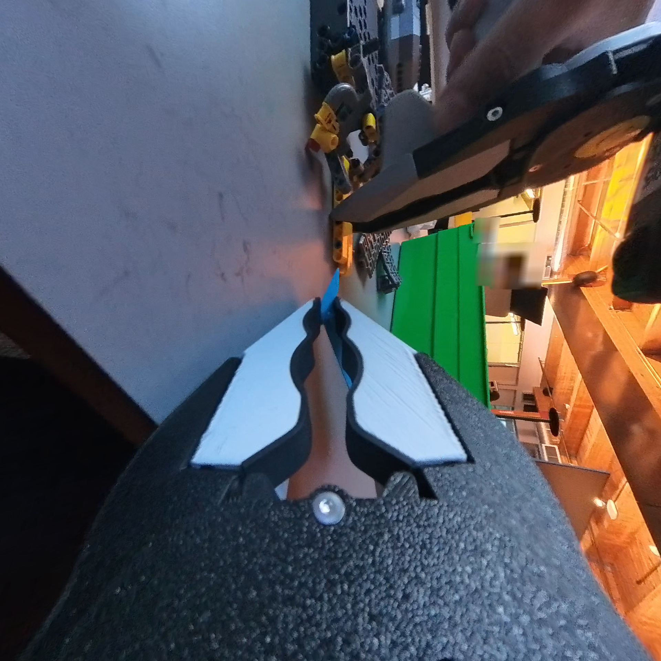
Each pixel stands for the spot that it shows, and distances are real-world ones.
d(point (461,425), point (622,105)): 15 centimeters
point (622,105) depth value: 11 centimeters
point (461,425) depth: 7 centimeters
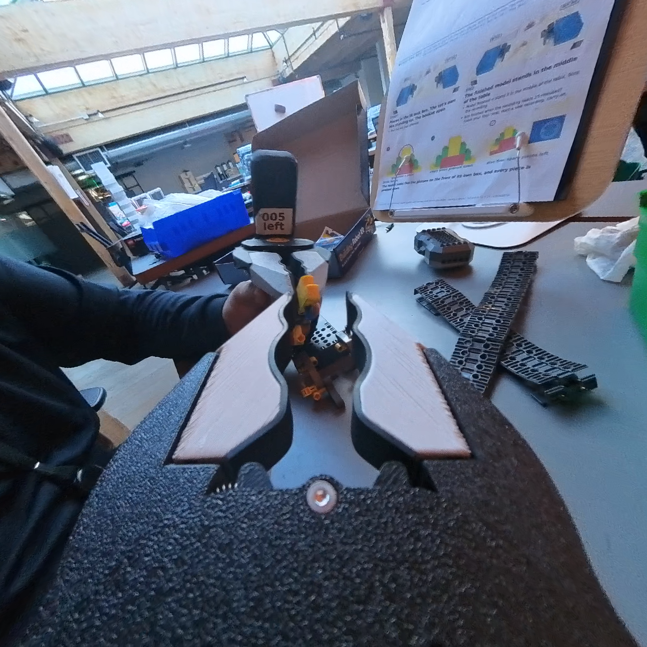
d(point (513,379), point (49,62)): 575 centimeters
point (29,86) depth value: 451 centimeters
point (76,30) depth: 337 centimeters
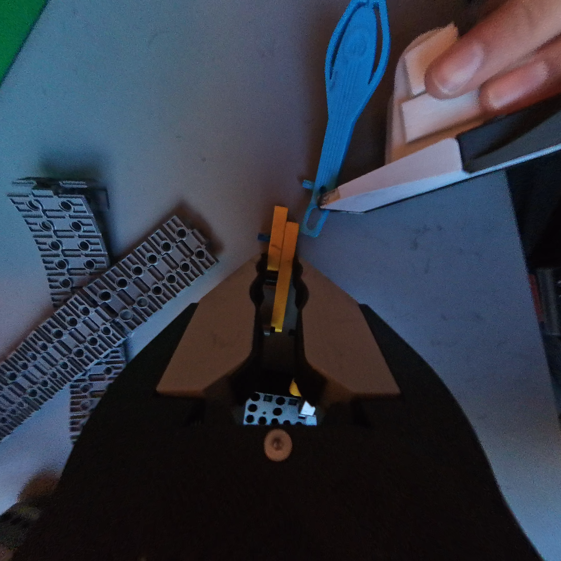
d(point (75,268), point (253,20)): 17 centimeters
point (474,545) depth value: 4 centimeters
point (253,20) depth: 13 centimeters
